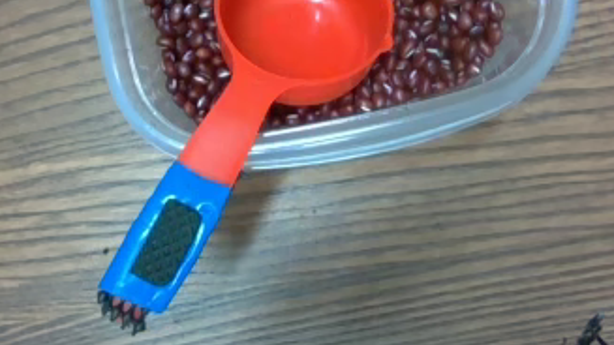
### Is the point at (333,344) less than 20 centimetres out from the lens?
no

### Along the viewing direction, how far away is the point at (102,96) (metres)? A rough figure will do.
0.28 metres

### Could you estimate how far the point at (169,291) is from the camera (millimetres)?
184 millimetres

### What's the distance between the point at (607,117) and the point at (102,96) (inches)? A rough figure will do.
9 inches

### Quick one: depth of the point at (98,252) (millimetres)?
277 millimetres

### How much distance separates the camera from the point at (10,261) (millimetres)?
277 millimetres

